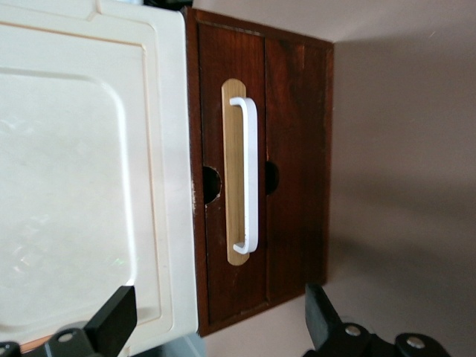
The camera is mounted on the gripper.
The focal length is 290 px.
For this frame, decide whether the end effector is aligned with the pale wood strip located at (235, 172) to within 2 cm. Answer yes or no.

no

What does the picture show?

A dark wooden cabinet with a white handle on a pale strip sits beside a large white plastic object, with black gripper fingers at the edge.

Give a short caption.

A robot gripper faces a dark wooden cabinet with a white handle.

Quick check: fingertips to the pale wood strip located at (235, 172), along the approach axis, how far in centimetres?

16.1 cm

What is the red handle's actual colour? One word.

White

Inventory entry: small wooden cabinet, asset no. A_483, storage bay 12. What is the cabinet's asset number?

A_483

